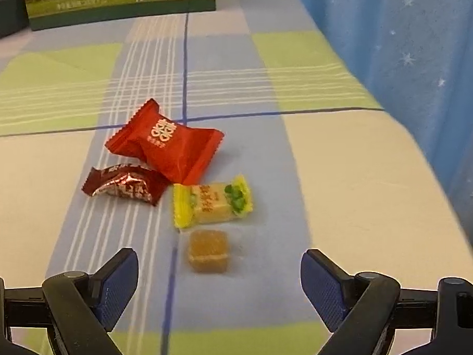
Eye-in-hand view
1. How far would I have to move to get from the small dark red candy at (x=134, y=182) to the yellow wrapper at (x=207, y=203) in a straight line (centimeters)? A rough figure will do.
5 cm.
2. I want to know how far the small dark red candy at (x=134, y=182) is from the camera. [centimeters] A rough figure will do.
24 cm.
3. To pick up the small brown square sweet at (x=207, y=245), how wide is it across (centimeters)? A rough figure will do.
2 cm.
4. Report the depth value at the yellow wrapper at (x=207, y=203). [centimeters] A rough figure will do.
22 cm.
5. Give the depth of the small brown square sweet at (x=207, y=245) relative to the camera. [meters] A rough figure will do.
0.20 m.
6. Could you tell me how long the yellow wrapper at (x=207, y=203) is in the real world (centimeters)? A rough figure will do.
5 cm.
